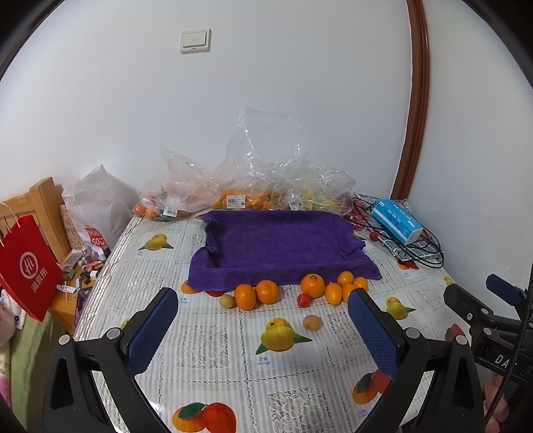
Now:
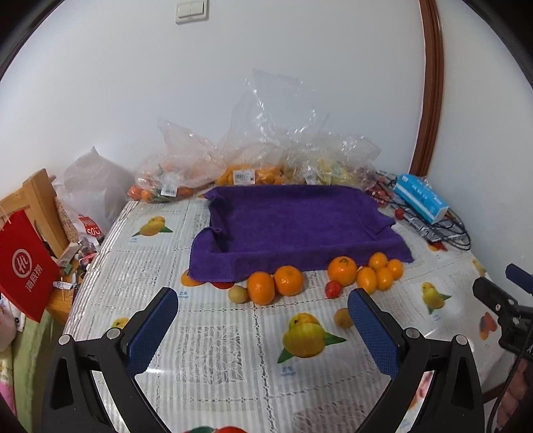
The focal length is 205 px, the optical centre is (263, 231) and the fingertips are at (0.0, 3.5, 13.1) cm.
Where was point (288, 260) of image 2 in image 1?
[268, 275]
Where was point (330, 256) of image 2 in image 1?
[304, 273]
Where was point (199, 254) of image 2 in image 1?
[197, 269]
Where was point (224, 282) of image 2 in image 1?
[216, 292]
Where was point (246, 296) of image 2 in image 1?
[233, 303]
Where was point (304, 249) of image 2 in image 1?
[283, 267]
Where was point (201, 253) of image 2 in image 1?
[198, 268]
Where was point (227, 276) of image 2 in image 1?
[219, 287]
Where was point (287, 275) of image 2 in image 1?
[266, 288]
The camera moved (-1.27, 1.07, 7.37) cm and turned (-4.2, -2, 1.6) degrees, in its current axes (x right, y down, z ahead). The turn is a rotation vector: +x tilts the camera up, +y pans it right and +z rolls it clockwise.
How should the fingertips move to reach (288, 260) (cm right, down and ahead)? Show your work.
In image 1: (268, 275)
Lens distortion: small
Without the rotation = (268, 275) rotated by (4.2, 2, -1.6) degrees = (276, 259)
Shift in x = 276 − 288 = -12 px
Pixels from centre = 276 − 263 = 13 px
Depth = (focal length × move right − pixels from centre × move ahead) ÷ shift = (205 × (-1.27) − 13 × 7.37) ÷ (-12) = (-260.35 − 95.81) ÷ (-12) = -356.16 ÷ (-12) = 29.7 cm
Right of the camera = (x − centre x) × depth ÷ focal length = (288 − 263) × 29.7 ÷ 205 = 3.6 cm
Down from the camera = (y − centre y) × depth ÷ focal length = (260 − 231) × 29.7 ÷ 205 = 4.2 cm
From the fingertips = (right, down, depth) − fingertips = (3.6, 4.2, 29.7) − (0.0, 3.5, 13.1) = (3.6, 0.7, 16.6) cm
If I closed now, would that point be between the fingertips? no
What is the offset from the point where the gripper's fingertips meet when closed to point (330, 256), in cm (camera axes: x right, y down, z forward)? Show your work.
In image 1: (304, 273)
Lens distortion: too large to triangulate
Depth by eye ≈ 29.5 cm
Right of the camera ≈ 10.2 cm
Down from the camera ≈ 3.7 cm
From the fingertips = (right, down, depth) − fingertips = (10.2, 3.7, 29.5) − (0.0, 3.5, 13.1) = (10.2, 0.2, 16.4) cm
If I closed now, would that point be between the fingertips? no
